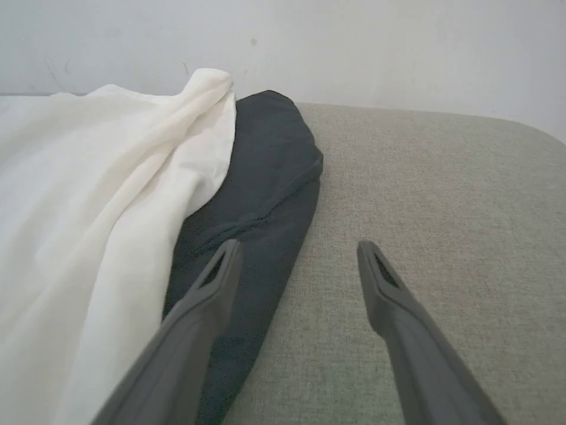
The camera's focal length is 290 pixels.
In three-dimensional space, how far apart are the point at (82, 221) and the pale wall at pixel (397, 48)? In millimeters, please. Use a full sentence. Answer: The distance separating the point at (82, 221) and the pale wall at pixel (397, 48) is roughly 484 millimetres.
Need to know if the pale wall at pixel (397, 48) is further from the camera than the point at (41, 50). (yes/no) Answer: No.
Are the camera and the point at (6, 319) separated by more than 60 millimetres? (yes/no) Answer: Yes.
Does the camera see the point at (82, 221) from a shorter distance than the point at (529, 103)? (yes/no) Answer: Yes.
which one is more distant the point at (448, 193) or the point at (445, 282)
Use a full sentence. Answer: In terms of distance to the camera, between the point at (448, 193) and the point at (445, 282) the larger belongs to the point at (448, 193).
